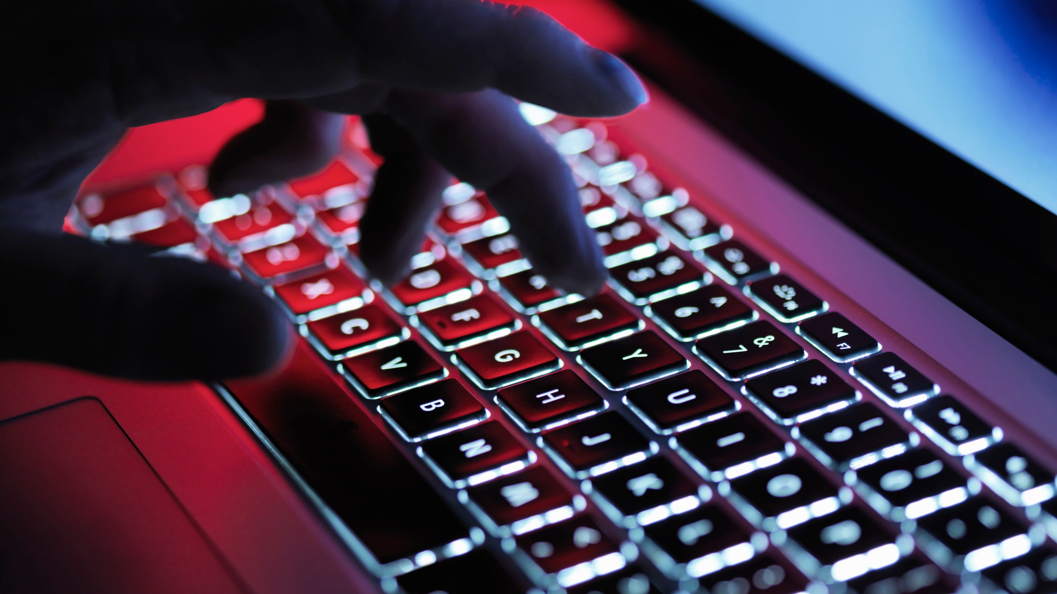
(1) Tell me the actual length of the illuminated letter key @ (548, 399). I need it in centimeters.
Solution: 2
(2) What depth would a depth sensor at the camera report for the spacebar in centimeters?
Solution: 24
(3) Of the two, the red glowing key @ (320, 291) and the laptop keyboard key @ (910, 484), which one is farther back?
Solution: red glowing key
